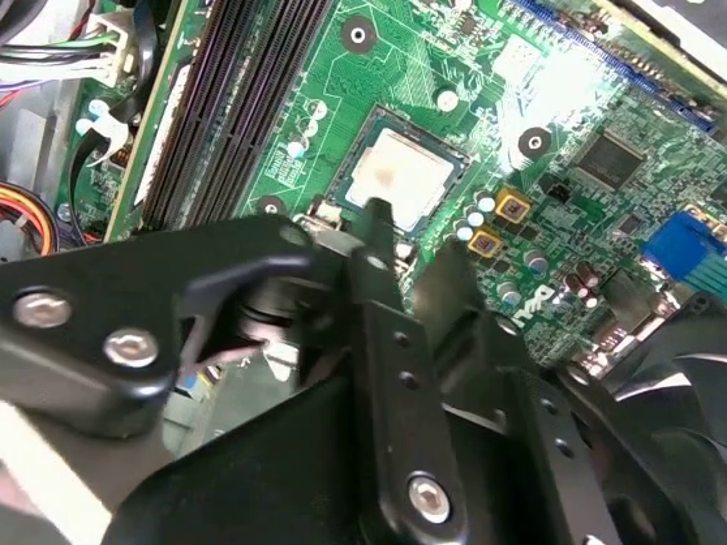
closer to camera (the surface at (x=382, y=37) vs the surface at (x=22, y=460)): The surface at (x=22, y=460).
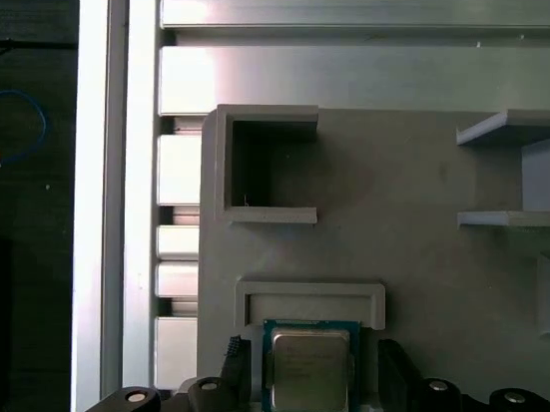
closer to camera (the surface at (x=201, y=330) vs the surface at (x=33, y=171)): The surface at (x=201, y=330).
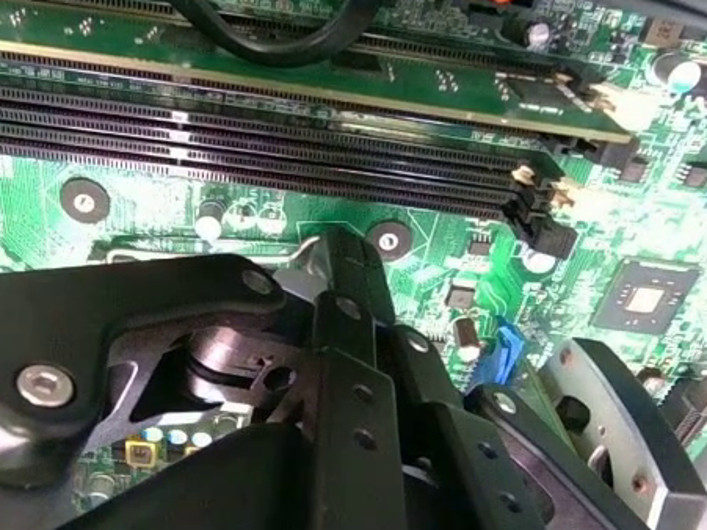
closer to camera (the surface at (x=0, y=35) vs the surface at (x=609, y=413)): The surface at (x=0, y=35).
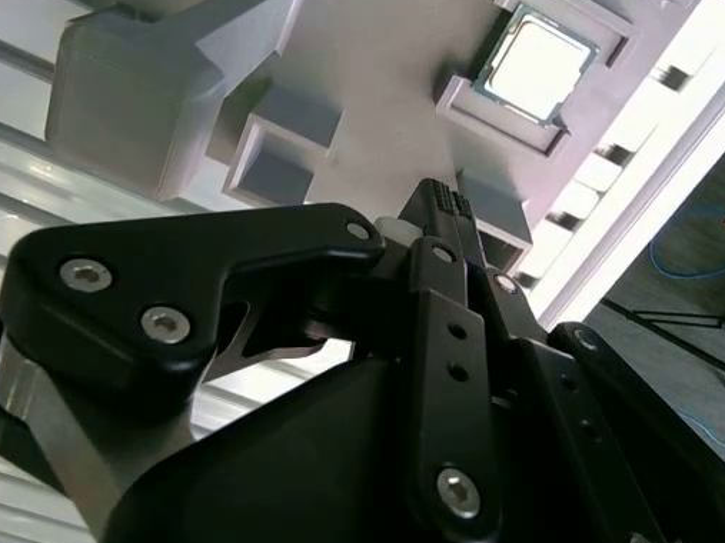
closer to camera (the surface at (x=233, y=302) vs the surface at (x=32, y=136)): The surface at (x=233, y=302).
